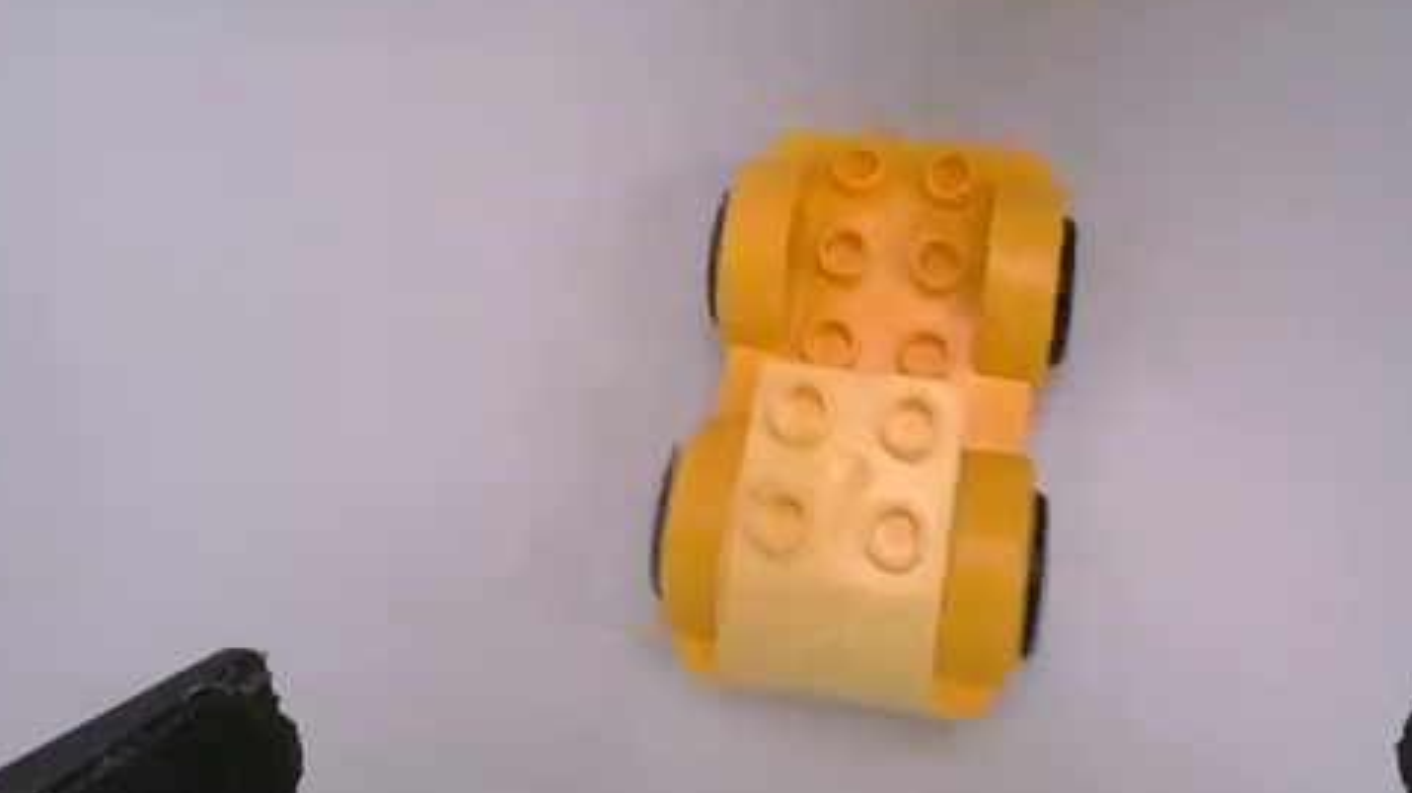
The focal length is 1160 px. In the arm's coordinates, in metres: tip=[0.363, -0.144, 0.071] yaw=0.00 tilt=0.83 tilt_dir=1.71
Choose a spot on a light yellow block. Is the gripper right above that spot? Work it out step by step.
Light yellow block: at (836, 551)
Spot straight below the gripper: (932, 731)
Error right in the picture ≈ -0.011 m
Error up in the picture ≈ 0.024 m
Picture right, in the arm's axes = (cos(yaw), sin(yaw)) = (cos(0.00), sin(0.00)) = (1.000, 0.000)
Picture up, in the arm's axes = (-sin(yaw), cos(yaw)) = (0.000, 1.000)
Move = error right * picture right + error up * picture up = -0.011 * (1.000, 0.000) + 0.024 * (0.000, 1.000) = (-0.011, 0.024) m
Goal = tip + move = (0.363, -0.144) + (-0.011, 0.024) = (0.352, -0.120) m
Distance to move = sqrt((-0.011)^2 + 0.024^2) = 0.026 m
Lined up (within 0.02 m)? 0.026 >= 0.02, so no
